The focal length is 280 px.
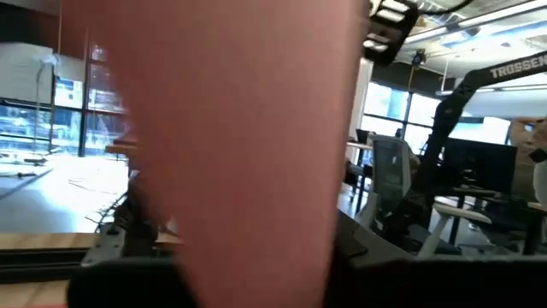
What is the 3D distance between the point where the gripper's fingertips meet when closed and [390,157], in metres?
1.937

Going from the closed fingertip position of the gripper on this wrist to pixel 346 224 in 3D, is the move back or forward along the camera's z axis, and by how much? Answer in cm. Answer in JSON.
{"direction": "back", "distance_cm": 3.4}

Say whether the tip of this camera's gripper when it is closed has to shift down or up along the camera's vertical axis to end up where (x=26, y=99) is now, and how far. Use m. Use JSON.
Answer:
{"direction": "up", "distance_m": 0.849}

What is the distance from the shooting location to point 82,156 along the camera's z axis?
14.315 ft

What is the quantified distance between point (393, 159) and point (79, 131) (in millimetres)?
4606

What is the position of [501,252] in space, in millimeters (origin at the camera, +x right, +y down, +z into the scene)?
(2168, 926, 2627)

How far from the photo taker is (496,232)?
2.565 meters

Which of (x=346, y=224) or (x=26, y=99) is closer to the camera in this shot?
(x=346, y=224)

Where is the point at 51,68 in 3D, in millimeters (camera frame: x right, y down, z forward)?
(-3327, -1312, 4068)

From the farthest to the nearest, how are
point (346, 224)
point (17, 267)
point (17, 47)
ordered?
point (17, 47)
point (17, 267)
point (346, 224)

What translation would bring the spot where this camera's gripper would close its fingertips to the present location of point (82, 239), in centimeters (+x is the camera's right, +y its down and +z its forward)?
(-40.7, 15.1, 45.4)

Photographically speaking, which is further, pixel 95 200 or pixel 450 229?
pixel 95 200

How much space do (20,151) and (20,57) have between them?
4.420 feet

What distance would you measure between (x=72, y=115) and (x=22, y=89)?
0.684 meters

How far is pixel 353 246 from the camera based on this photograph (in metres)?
0.063

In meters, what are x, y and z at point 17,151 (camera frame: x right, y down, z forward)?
(-3.825, -0.079, 4.060)

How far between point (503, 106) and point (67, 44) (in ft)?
20.494

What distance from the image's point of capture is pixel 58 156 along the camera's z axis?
4233mm

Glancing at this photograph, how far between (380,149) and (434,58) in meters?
3.937

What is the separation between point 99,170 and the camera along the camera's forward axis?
4089 millimetres

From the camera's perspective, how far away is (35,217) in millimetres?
2459

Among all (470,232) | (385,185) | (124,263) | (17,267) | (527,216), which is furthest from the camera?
(470,232)

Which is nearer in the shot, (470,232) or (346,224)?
(346,224)

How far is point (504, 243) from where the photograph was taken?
8.562 ft

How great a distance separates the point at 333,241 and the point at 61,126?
5324 millimetres

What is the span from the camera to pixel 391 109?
492.3 centimetres

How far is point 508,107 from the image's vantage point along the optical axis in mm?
3618
